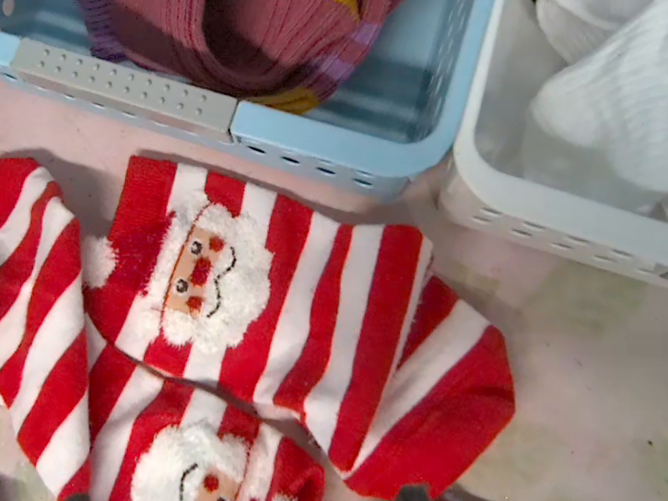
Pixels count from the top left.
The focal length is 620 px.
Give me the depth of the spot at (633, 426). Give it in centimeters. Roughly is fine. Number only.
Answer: 27
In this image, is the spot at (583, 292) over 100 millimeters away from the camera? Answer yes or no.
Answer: Yes.
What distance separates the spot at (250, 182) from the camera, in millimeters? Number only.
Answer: 279
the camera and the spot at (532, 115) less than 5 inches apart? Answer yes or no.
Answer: No.
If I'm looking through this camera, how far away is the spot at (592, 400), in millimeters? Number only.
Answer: 269
